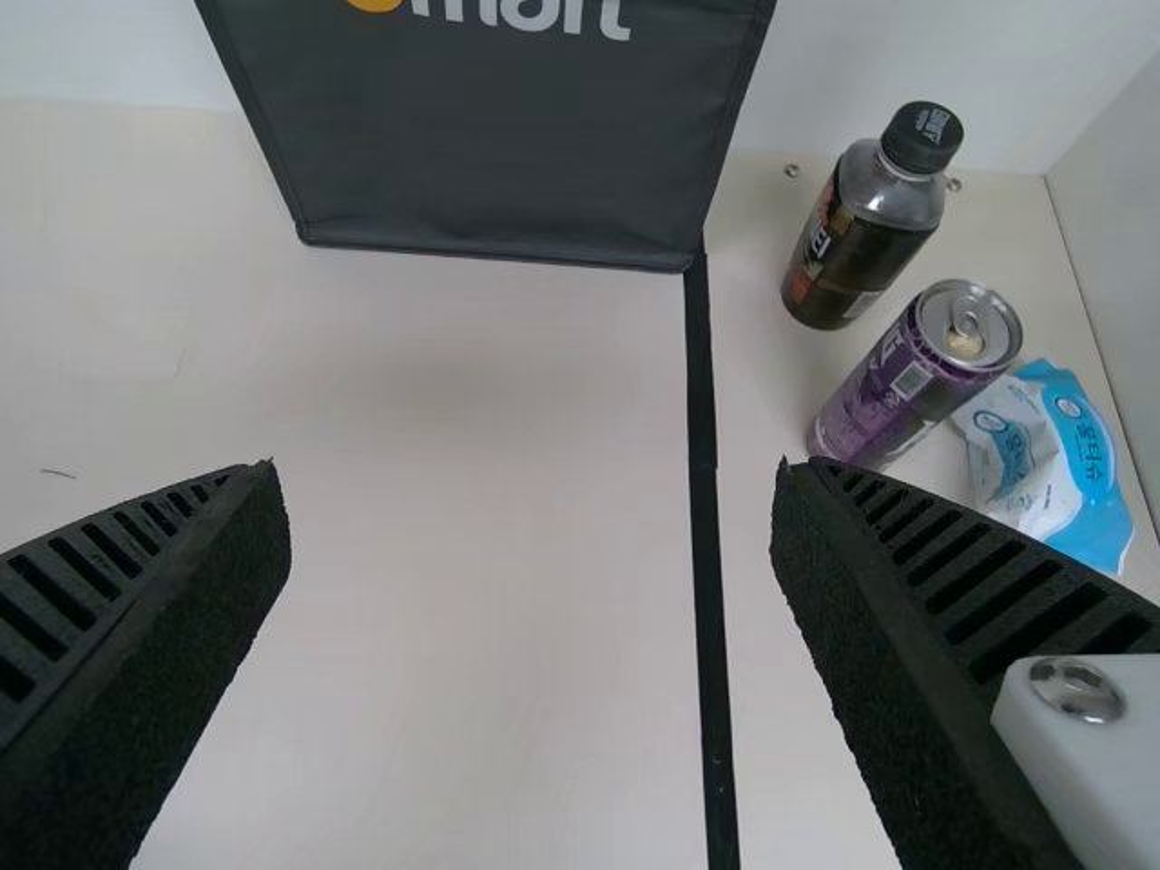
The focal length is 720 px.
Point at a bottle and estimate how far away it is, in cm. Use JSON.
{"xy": [879, 203], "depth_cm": 42.1}
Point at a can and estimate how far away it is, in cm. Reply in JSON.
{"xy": [956, 336], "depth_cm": 35.3}
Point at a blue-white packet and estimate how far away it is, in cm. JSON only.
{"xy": [1041, 454], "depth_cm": 42.5}
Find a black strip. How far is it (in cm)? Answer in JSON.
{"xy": [698, 336], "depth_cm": 52.1}
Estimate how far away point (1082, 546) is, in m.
0.430
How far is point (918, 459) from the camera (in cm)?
49.1
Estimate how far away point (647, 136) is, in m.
0.441
